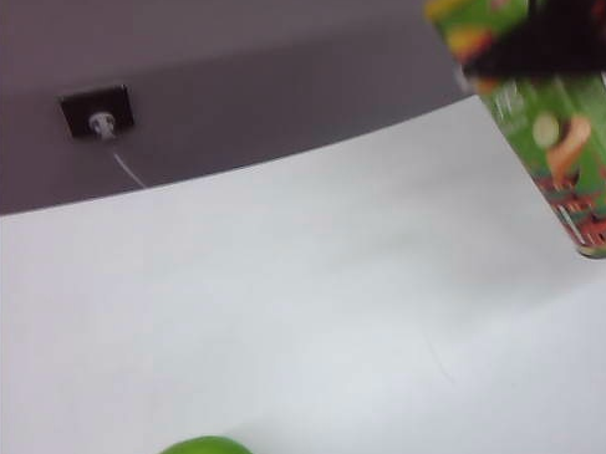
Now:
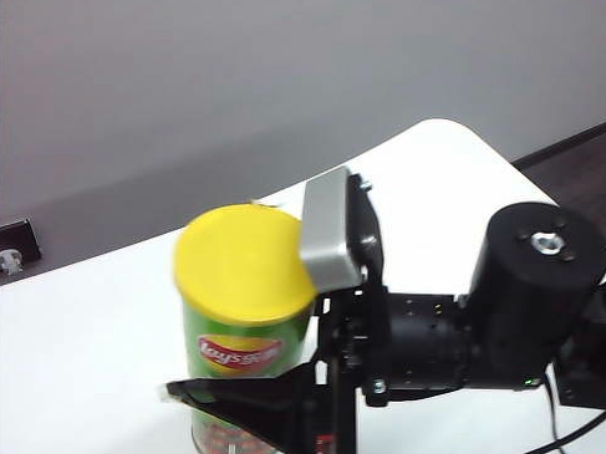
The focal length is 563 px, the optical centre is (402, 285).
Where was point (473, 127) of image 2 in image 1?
hidden
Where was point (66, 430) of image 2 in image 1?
[174, 366]
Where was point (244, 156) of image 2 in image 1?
[349, 44]
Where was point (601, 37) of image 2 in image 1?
out of view
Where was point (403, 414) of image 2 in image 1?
[501, 403]
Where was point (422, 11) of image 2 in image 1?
out of view
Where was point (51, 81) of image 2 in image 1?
out of view
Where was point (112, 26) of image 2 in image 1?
out of view
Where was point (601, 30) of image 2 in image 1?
out of view
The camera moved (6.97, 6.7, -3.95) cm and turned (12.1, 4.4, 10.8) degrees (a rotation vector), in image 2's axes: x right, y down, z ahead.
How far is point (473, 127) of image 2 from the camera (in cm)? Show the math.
Match in image 1: hidden, so can't triangulate
Depth ~ 144.0 cm
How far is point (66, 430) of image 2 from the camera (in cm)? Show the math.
Match in image 1: (174, 366)
Lens distortion: small
Corrected for the turn = (174, 366) rotated by (-12.1, -4.4, -10.8) degrees = (138, 549)
Disparity in y = 549 - 430 = 119 px
Pixels from centre = 549 - 285 = 264 px
Depth = (focal length * move down - pixels from centre * move ahead) / disparity = (563 * 6.7 - 264 * (-3.95)) / 119 = (3772.1 - (-1042.8)) / 119 = 4814.9 / 119 = 40.5 cm
